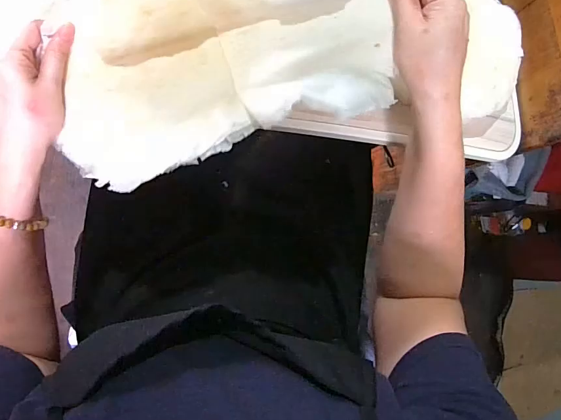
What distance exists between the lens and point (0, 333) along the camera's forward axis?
27.8 centimetres

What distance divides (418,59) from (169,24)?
197mm

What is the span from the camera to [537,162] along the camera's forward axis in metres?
0.697

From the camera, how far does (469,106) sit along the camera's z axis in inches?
14.44

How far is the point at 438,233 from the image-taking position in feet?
1.085

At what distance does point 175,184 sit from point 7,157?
0.334 metres

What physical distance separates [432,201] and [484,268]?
3.616ft

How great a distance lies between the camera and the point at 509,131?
41.9 cm

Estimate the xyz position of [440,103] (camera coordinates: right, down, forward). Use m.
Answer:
(0.118, -0.075, 0.270)

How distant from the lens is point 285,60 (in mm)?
271

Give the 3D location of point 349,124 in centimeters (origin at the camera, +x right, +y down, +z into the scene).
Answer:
(6.5, -7.9, 36.6)

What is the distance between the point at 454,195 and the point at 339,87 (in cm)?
13.7

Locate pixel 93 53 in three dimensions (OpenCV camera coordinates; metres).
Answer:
(-0.149, -0.125, 0.280)

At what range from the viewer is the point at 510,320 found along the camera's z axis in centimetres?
123.7

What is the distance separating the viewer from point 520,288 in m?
1.212

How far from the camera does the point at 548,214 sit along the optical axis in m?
0.970
